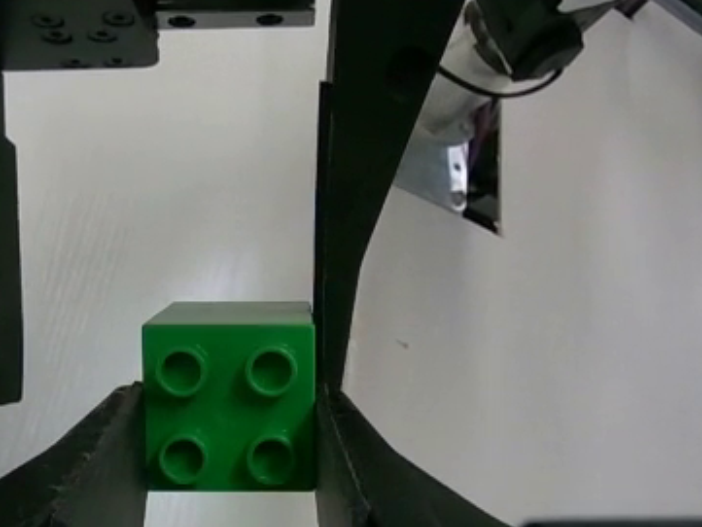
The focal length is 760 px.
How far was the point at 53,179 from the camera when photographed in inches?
16.63

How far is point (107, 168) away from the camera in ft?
1.462

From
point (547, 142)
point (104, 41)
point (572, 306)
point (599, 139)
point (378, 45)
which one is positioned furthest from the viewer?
point (599, 139)

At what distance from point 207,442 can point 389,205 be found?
0.437m

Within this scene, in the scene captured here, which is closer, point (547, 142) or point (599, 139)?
point (547, 142)

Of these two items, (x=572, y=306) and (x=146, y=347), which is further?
(x=572, y=306)

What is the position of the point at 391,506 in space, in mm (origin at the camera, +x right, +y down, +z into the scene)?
(5, 28, 88)

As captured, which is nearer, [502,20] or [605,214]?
[502,20]

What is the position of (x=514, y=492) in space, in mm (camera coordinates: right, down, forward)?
(113, 160, 536)

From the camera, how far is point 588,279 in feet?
2.203

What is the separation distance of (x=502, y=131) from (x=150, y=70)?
31.7 cm

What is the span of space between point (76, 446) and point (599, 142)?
718mm

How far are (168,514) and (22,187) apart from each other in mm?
197

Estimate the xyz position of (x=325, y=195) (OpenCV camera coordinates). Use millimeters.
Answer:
(-5, -12, 138)

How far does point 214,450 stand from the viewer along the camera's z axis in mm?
138

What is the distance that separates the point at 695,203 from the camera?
822mm

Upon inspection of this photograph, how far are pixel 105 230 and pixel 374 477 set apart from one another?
0.366 meters

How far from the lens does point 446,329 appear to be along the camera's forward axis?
554 millimetres

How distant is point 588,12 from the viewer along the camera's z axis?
0.508 m

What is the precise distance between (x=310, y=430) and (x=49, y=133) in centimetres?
35.3

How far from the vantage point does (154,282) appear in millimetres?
436

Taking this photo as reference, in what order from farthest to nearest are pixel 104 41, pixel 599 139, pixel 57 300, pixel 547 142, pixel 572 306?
pixel 599 139 → pixel 547 142 → pixel 572 306 → pixel 57 300 → pixel 104 41

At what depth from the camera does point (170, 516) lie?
0.392 m
